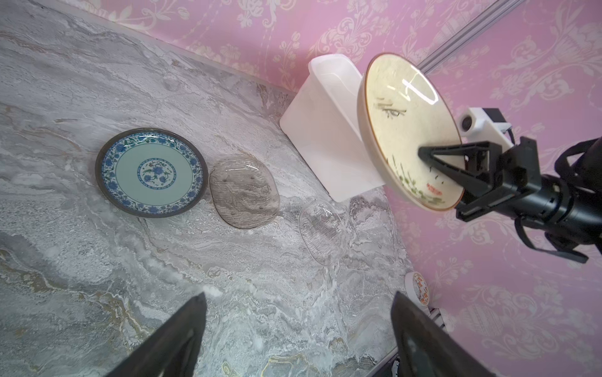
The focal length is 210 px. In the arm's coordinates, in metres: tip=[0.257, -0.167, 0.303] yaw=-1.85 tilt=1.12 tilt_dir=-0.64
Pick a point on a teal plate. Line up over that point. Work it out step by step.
Teal plate: pixel (151, 172)
Spot straight below the gripper: (172, 316)
Error right in the image: about -0.083 m
Error up in the image: about 0.192 m
Image right, in the arm's axes = (cos(yaw), sin(yaw)) = (cos(-1.85), sin(-1.85)) = (-0.276, -0.961)
Image up, in the arm's axes = (-sin(yaw), cos(yaw)) = (0.961, -0.276)
Move = error right * image right + error up * image up = -0.083 * (-0.276, -0.961) + 0.192 * (0.961, -0.276) = (0.207, 0.027) m
New position = tip + move = (0.257, -0.167) + (0.207, 0.027) = (0.464, -0.140) m
Length of the move = sqrt(0.207^2 + 0.027^2) = 0.209 m
Already lined up (within 0.02 m)? 0.209 >= 0.02, so no
